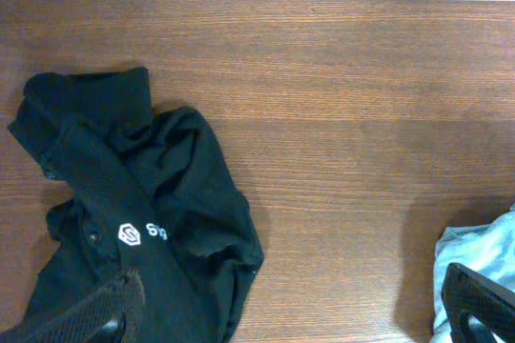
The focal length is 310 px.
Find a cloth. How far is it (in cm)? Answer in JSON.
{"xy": [154, 218], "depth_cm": 28.7}
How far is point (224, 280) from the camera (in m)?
0.317
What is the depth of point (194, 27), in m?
0.364
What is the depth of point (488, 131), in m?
0.359
